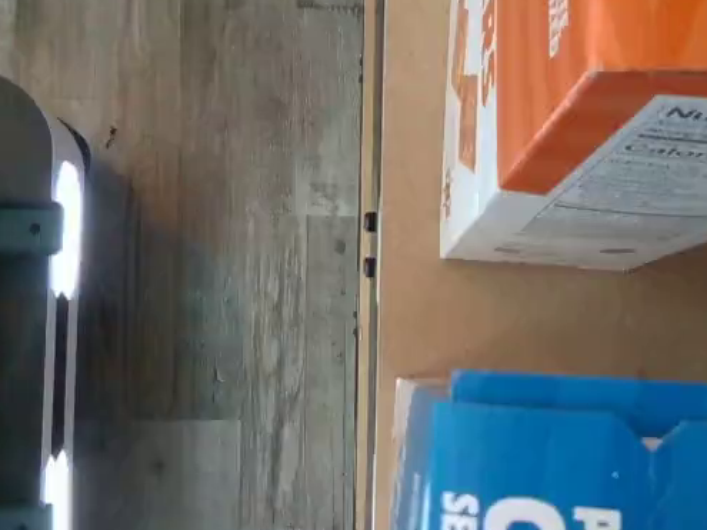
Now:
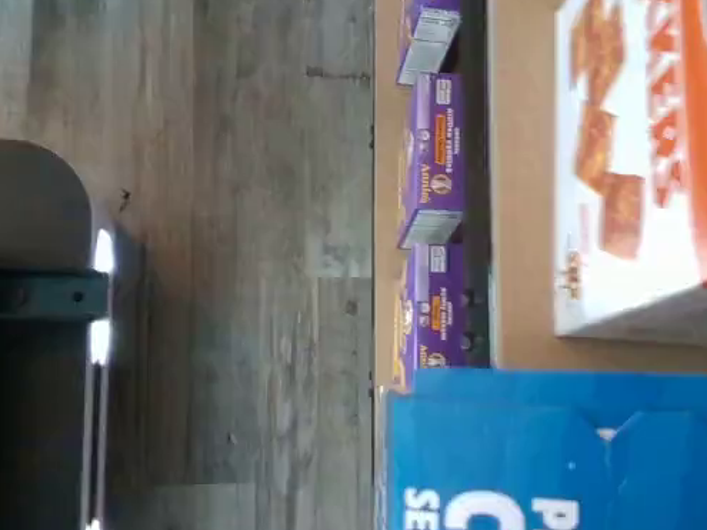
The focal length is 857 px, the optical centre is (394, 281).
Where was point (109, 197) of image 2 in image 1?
[95, 133]
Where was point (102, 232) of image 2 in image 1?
[65, 164]
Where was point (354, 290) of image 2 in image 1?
[342, 229]
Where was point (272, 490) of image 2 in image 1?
[258, 428]
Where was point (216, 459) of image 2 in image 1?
[203, 396]
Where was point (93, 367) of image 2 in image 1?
[56, 301]
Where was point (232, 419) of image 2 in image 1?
[218, 357]
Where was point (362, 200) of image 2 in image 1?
[352, 137]
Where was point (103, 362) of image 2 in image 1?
[70, 296]
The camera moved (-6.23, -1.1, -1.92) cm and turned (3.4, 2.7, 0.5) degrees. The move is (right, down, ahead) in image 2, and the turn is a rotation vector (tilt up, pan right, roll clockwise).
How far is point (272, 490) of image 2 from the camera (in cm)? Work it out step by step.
Match in image 1: (258, 428)
Lens distortion: small
With the camera's turn undone = (258, 428) rotated by (-3.4, -2.7, -0.5) degrees = (216, 484)
Parallax in x = 216 - 272 = -56 px
Pixels from centre = 216 - 394 = -178 px
Depth = (focal length · move right - pixels from centre · move ahead) / parallax = (857 · (-6.23) - (-178) · (-1.92)) / (-56) = (-5339.11 - 341.76) / (-56) = -5680.87 / (-56) = 101.4 cm
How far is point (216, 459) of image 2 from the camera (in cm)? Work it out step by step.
Match in image 1: (203, 396)
Lens distortion: small
With the camera's turn undone = (203, 396) rotated by (-3.4, -2.7, -0.5) degrees = (159, 452)
Parallax in x = 159 - 216 = -57 px
Pixels from centre = 159 - 394 = -235 px
Depth = (focal length · move right - pixels from centre · move ahead) / parallax = (857 · (-6.23) - (-235) · (-1.92)) / (-57) = (-5339.11 - 451.2) / (-57) = -5790.31 / (-57) = 101.6 cm
